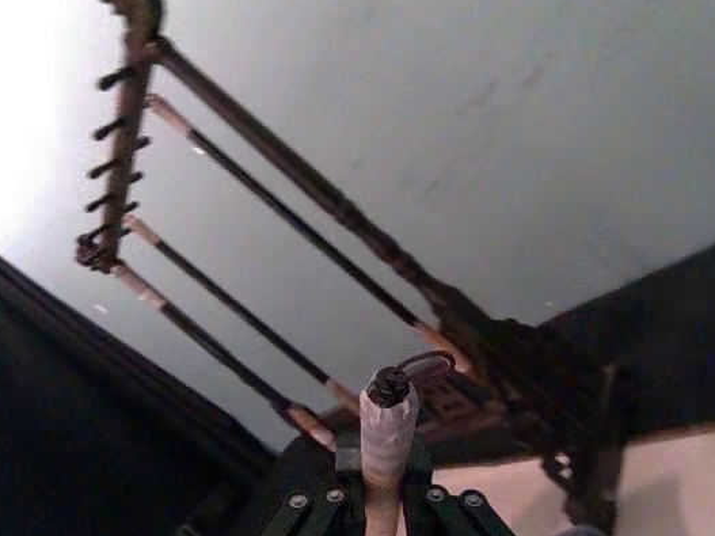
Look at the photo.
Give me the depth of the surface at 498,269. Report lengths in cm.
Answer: 47.3 cm
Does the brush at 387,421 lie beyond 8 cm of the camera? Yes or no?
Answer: Yes
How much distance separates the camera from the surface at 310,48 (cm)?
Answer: 41.0 cm
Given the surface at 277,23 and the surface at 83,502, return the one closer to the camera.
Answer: The surface at 277,23
